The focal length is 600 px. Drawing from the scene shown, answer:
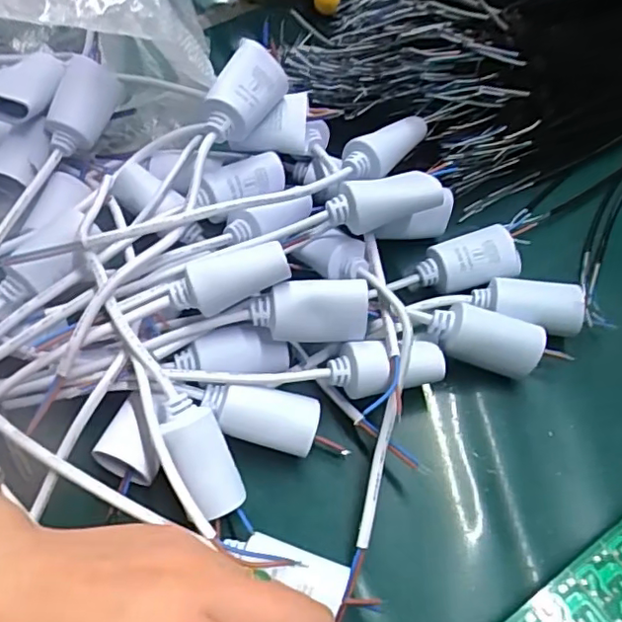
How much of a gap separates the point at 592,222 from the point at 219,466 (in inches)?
9.66

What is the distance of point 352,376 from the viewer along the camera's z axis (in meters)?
0.268

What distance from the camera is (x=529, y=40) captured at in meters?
0.301

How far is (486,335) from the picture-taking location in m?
0.270

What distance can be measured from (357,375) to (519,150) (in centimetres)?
16.2

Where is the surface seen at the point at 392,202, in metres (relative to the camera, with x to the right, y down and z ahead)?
(0.038, -0.050, 0.276)

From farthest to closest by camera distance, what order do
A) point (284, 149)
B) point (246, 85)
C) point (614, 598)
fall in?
point (284, 149) → point (246, 85) → point (614, 598)

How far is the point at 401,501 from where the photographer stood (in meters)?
0.270

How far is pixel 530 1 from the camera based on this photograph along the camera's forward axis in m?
0.321

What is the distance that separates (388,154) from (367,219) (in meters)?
0.054

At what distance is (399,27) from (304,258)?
13.6cm

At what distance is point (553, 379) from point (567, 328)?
26 millimetres

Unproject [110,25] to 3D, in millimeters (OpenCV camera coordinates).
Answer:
(-92, -131, 272)

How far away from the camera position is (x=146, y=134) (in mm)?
347

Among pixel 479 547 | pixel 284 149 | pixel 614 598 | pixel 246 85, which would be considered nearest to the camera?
pixel 614 598

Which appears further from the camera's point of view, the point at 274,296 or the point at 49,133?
the point at 49,133

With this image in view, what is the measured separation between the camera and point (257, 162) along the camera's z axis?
310 mm

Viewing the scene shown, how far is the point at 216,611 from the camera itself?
188 millimetres

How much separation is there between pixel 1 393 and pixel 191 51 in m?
0.188

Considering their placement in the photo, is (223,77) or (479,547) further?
(223,77)

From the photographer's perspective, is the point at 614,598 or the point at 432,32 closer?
the point at 614,598

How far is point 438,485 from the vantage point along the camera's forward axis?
273 mm

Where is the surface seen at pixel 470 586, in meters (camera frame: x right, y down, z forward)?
(0.067, 0.116, 0.251)
